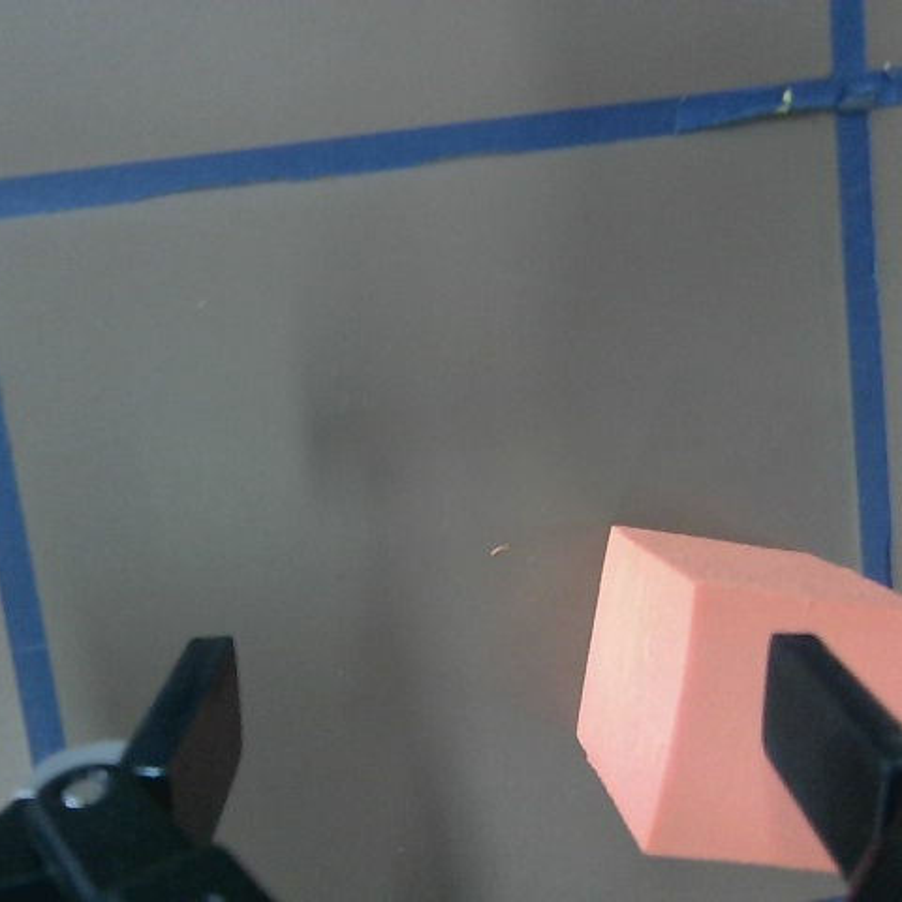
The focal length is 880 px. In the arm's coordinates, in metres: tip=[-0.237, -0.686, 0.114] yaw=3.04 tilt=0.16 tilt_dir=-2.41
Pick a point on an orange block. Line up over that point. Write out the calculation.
Orange block: at (690, 609)
Going straight down, the gripper lands at: (447, 551)
Gap right in the image ≈ 0.052 m
Gap up in the image ≈ -0.004 m
Image right, in the arm's axes = (cos(yaw), sin(yaw)) = (cos(3.04), sin(3.04)) = (-0.995, 0.101)
Image up, in the arm's axes = (-sin(yaw), cos(yaw)) = (-0.101, -0.995)
Move = gap right × image right + gap up × image up = 0.052 × (-0.995, 0.101) + (-0.004) × (-0.101, -0.995) = (-0.051, 0.009) m
Target = tip + move = (-0.237, -0.686) + (-0.051, 0.009) = (-0.288, -0.677) m
Length of the move = √((-0.051)² + 0.009²) = 0.052 m
Lined up already (within 0.02 m)? 0.052 ≥ 0.02, so no
